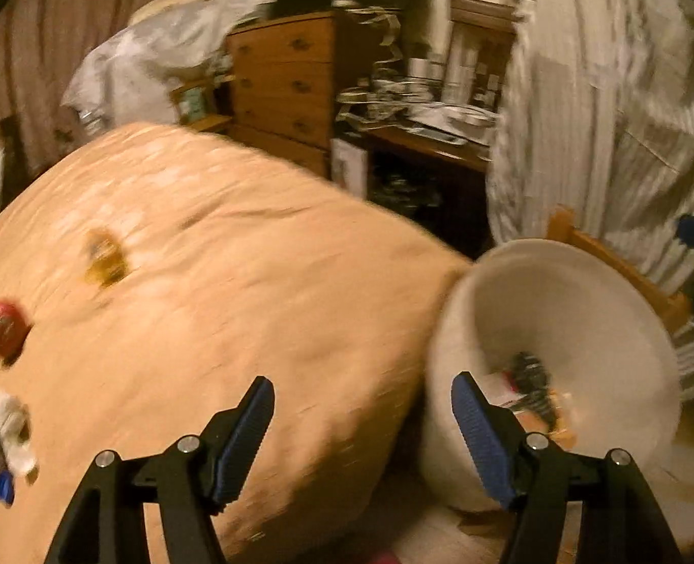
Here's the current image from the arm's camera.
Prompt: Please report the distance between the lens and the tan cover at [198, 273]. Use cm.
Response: I'd estimate 28.6 cm.

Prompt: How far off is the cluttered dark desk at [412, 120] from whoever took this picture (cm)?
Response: 93.6 cm, roughly.

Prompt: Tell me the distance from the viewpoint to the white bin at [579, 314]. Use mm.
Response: I'd say 302 mm.

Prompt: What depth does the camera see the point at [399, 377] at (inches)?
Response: Approximately 9.1 in.

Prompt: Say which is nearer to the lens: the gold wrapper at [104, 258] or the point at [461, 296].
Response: Should be the point at [461, 296].

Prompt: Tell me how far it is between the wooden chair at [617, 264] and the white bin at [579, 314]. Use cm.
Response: About 11.8 cm.

